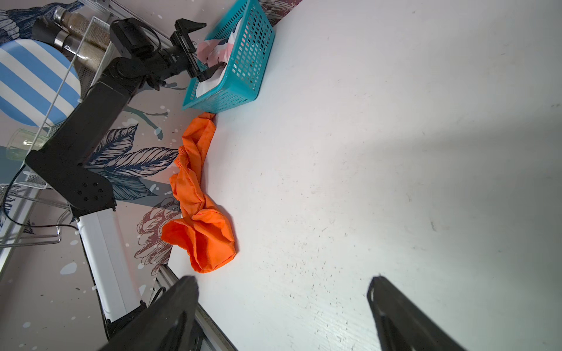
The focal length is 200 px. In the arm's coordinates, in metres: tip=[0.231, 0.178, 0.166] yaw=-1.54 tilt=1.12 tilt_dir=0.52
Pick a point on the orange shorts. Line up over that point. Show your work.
Orange shorts: pixel (200, 224)
Going straight down, the gripper lands at: (393, 282)
Offset right in the picture ~ -0.410 m
Offset up in the picture ~ 0.113 m
Picture right, in the arm's axes = (cos(yaw), sin(yaw)) = (cos(-1.54), sin(-1.54)) = (0.031, -1.000)
Picture up, in the arm's axes = (-sin(yaw), cos(yaw)) = (1.000, 0.031)
Move = offset right * picture right + offset up * picture up = -0.410 * (0.031, -1.000) + 0.113 * (1.000, 0.031) = (0.100, 0.414) m
Target = tip + move = (0.231, 0.178) + (0.100, 0.414) = (0.331, 0.592) m
Length of the move = sqrt(0.100**2 + 0.414**2) = 0.426 m
Lined up already (within 0.02 m)? 0.426 >= 0.02, so no
